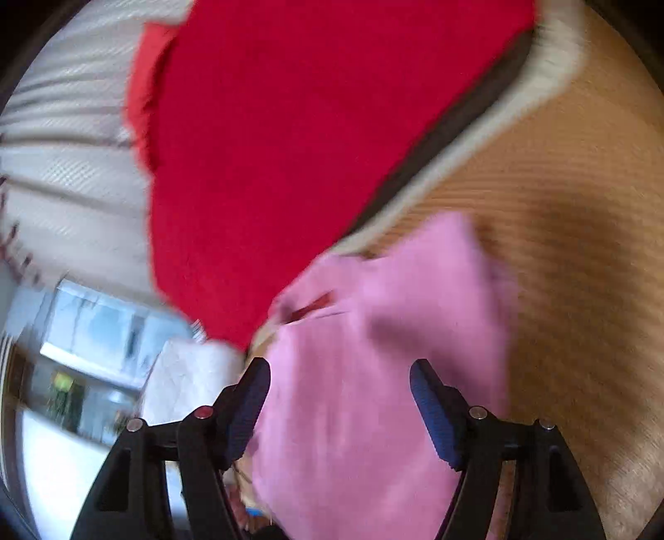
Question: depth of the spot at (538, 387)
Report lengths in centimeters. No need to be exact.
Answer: It's roughly 11 cm from the lens.

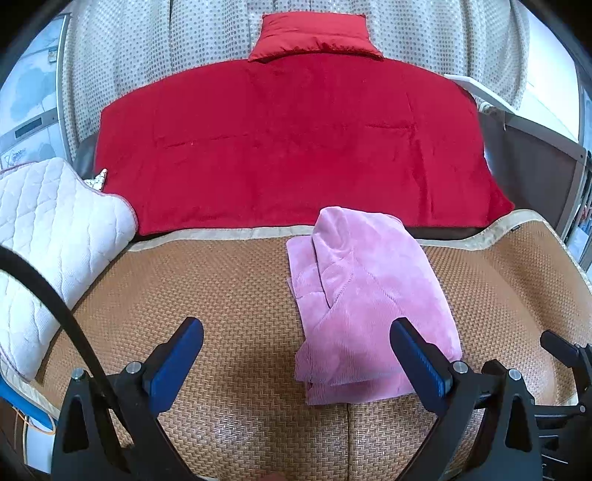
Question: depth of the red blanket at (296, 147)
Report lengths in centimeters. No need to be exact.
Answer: It's roughly 58 cm from the lens.

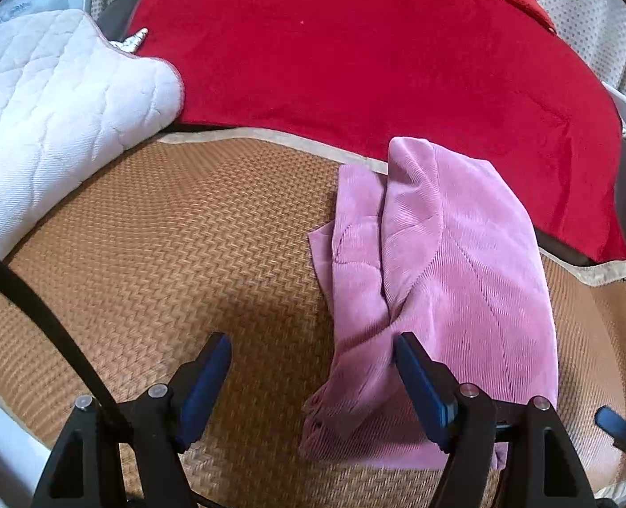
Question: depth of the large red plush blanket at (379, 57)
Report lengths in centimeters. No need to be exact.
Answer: It's roughly 37 cm from the lens.

